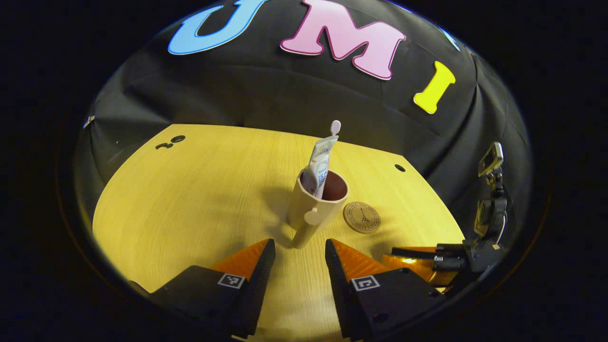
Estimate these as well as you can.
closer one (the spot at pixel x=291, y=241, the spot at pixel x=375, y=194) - the spot at pixel x=291, y=241
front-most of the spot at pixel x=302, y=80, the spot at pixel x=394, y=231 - the spot at pixel x=394, y=231
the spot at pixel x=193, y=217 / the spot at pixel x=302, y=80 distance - 0.468 m
